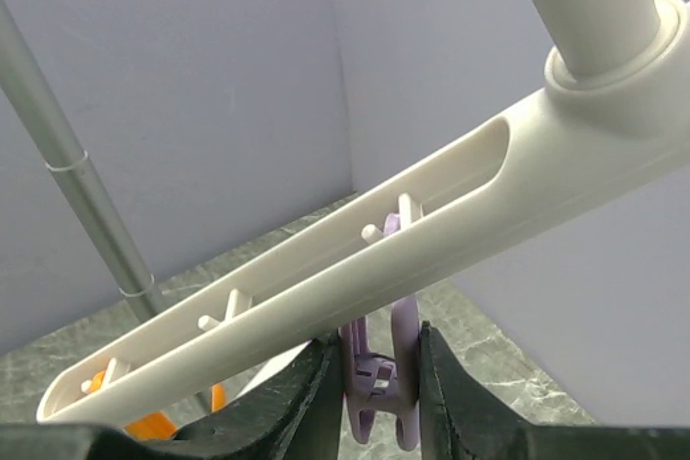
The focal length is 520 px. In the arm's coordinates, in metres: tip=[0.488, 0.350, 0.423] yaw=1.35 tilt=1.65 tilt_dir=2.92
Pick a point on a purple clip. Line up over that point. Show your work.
Purple clip: at (390, 389)
Spot straight below the gripper: (381, 337)
Error right in the picture ≈ 0.003 m
Error up in the picture ≈ -0.016 m
Picture right, in the arm's axes = (cos(yaw), sin(yaw)) = (cos(1.35), sin(1.35)) = (0.219, 0.976)
Picture up, in the arm's axes = (-sin(yaw), cos(yaw)) = (-0.976, 0.219)
Move = error right · picture right + error up · picture up = 0.003 · (0.219, 0.976) + (-0.016) · (-0.976, 0.219) = (0.016, -0.001) m
Target = tip + move = (0.488, 0.350) + (0.016, -0.001) = (0.504, 0.349) m
Length of the move = √(0.016² + (-0.001)²) = 0.016 m
Lined up to begin with (within 0.02 m)? 0.016 < 0.02, so yes
